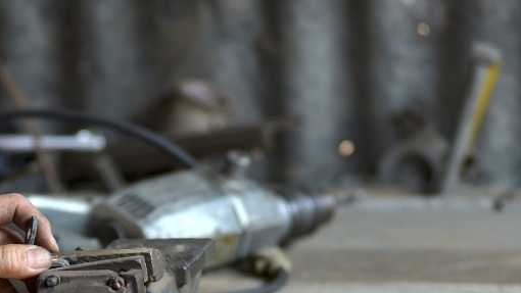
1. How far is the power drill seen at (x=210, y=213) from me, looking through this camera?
217.0 cm.
